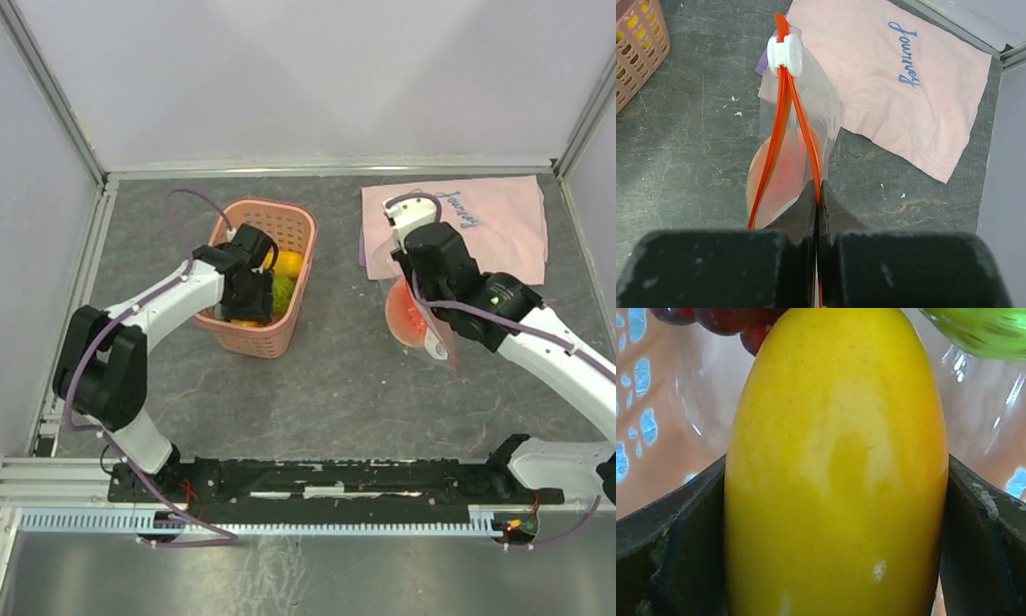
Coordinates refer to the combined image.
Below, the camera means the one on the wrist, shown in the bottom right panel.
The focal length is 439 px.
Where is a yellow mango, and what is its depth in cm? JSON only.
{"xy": [837, 471], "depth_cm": 8.7}
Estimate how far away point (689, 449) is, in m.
0.198
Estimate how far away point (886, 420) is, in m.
0.093
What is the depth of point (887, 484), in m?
0.089
